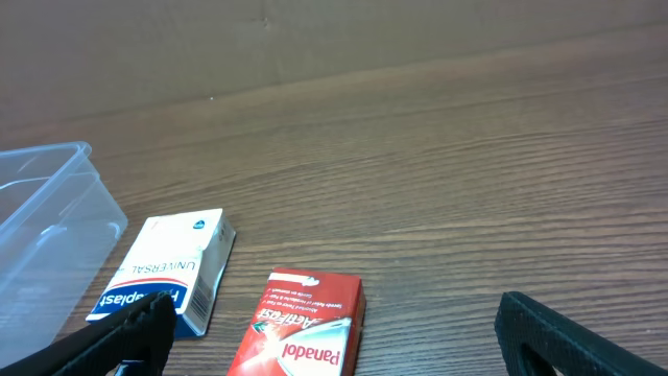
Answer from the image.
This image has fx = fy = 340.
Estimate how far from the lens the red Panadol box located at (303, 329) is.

21 cm.

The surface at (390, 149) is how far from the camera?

Roughly 40 cm from the viewpoint.

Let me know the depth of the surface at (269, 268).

It's about 30 cm away.

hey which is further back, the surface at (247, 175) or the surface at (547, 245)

The surface at (247, 175) is deeper.

